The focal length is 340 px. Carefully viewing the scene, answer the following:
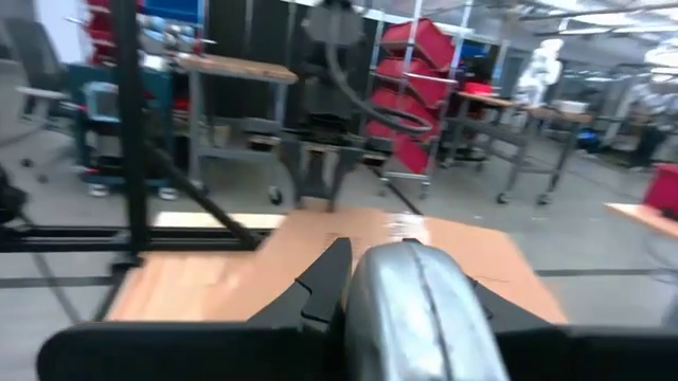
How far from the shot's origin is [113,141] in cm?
236.6

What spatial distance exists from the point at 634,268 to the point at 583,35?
13.127ft

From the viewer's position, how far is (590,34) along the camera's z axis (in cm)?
498.2

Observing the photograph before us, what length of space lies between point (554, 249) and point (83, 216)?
3411mm

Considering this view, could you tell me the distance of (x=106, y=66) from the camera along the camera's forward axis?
211.2 cm

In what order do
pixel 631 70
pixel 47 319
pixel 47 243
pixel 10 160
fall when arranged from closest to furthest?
pixel 47 243 → pixel 47 319 → pixel 10 160 → pixel 631 70

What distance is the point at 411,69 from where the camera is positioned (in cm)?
306.1

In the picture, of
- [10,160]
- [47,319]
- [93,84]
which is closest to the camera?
[47,319]

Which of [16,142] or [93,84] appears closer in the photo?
[93,84]

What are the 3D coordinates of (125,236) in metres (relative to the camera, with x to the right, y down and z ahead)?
(-0.453, 0.092, 0.715)

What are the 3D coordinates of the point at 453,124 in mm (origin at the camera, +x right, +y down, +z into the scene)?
(1432, -865, 4320)

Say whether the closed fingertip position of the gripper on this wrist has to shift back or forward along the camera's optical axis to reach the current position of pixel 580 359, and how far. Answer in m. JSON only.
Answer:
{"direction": "back", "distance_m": 0.074}

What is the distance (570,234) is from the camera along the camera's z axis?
305.2 centimetres

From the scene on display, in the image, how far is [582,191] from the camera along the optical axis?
4335 mm

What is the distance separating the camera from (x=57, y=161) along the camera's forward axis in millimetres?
2824

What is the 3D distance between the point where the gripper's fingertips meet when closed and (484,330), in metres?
0.056

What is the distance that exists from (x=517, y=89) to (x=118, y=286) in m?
3.637

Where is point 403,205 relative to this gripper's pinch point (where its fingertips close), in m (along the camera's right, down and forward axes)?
(0.560, 0.101, 3.022)

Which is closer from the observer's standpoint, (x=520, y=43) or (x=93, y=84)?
(x=93, y=84)

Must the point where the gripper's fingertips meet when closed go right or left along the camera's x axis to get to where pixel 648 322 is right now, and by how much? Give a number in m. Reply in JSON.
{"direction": "right", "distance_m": 1.811}

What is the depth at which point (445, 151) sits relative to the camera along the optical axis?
448.0cm

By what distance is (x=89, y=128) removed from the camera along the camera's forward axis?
7.505ft

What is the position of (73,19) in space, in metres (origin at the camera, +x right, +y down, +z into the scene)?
(-2.663, -1.729, 3.381)

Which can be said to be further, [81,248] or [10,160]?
[10,160]

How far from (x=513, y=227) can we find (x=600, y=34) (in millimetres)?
3966

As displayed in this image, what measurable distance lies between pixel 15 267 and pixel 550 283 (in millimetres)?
3041

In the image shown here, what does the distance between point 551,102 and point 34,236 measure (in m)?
3.958
